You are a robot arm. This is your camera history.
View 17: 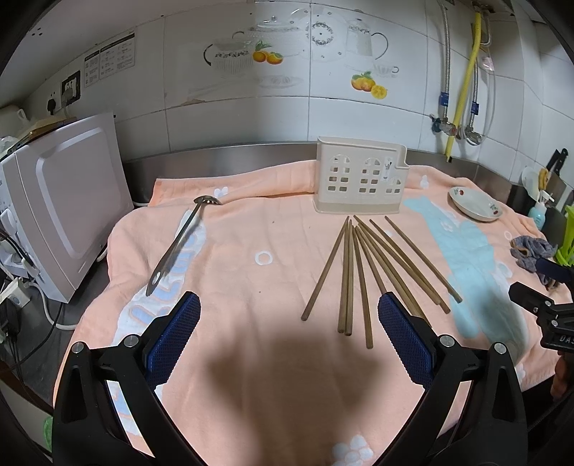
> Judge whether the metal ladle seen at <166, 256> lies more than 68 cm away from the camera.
No.
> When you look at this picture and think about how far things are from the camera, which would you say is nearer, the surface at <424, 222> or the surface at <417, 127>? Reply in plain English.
The surface at <424, 222> is closer to the camera.
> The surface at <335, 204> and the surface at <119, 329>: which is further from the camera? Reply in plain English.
The surface at <335, 204>, I'd say.
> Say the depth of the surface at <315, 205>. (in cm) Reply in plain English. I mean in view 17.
Estimated at 44.7 cm.
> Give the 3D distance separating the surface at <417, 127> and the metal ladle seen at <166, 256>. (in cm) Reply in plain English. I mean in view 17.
Somewhere around 65.2 cm.
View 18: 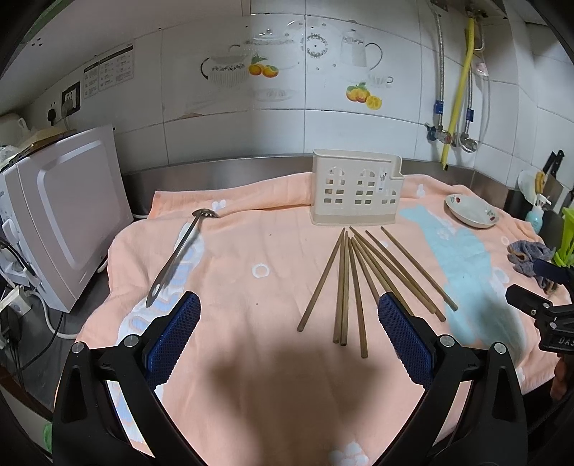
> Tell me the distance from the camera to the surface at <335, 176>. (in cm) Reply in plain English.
The surface at <335, 176> sits about 38.6 cm away.
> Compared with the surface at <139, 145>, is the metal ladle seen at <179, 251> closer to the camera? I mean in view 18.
Yes.
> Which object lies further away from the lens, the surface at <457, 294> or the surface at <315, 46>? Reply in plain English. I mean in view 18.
The surface at <315, 46> sits farther back.
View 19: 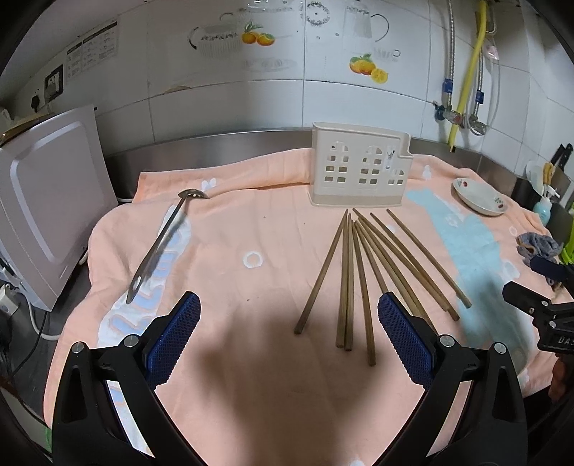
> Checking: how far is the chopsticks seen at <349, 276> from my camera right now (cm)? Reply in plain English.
Roughly 26.0 cm.
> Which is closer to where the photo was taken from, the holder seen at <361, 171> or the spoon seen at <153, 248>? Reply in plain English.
The spoon is closer.
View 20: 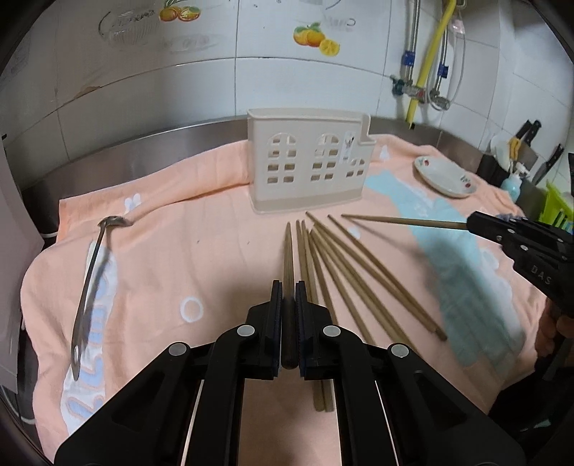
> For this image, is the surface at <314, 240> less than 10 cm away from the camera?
No.
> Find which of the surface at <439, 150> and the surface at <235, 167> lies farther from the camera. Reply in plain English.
The surface at <439, 150> lies farther out.
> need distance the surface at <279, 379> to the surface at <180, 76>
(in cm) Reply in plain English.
Around 41.1 cm, point to point.
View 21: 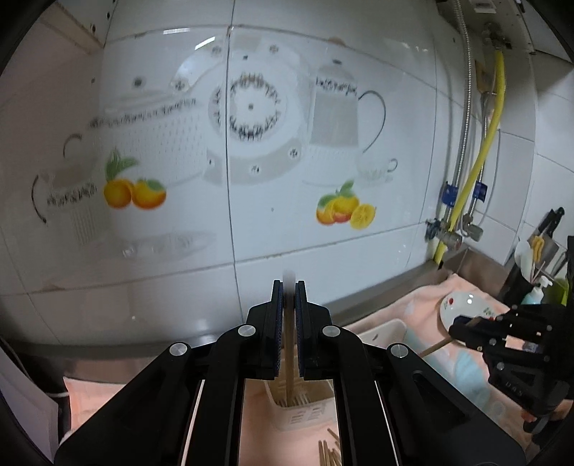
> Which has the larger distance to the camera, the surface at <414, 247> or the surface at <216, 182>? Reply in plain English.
The surface at <414, 247>, it's more distant.
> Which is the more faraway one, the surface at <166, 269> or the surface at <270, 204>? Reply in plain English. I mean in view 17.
The surface at <270, 204>, it's more distant.
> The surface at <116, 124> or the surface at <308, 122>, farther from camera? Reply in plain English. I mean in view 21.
That would be the surface at <308, 122>.
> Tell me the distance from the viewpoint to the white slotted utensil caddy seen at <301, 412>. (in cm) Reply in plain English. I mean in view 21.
It's 17.7 cm away.
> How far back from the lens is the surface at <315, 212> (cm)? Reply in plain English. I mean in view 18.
43.1 cm, roughly.
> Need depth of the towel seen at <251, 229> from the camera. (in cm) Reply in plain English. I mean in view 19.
About 32.9 cm.
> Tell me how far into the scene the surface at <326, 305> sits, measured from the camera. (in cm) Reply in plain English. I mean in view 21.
I'd estimate 32.9 cm.
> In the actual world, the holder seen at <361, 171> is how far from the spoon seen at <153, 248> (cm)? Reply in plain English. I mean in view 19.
approx 34.9 cm
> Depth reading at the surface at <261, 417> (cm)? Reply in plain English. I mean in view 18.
The depth is 14.6 cm.
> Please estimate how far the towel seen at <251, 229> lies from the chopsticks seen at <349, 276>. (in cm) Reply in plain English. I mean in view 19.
Roughly 15.8 cm in a straight line.
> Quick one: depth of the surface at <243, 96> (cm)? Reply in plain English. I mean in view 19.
Maybe 37.5 cm.
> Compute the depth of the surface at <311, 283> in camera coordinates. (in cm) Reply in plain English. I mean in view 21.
I'd estimate 30.0 cm.
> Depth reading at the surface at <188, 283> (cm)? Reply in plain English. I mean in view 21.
Around 22.5 cm.
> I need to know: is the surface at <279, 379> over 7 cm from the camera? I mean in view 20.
Yes.
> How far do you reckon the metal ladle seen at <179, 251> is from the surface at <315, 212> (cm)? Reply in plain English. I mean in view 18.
The distance is about 26.4 cm.
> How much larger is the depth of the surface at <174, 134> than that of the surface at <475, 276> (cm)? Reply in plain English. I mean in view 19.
That's about 14.6 cm.
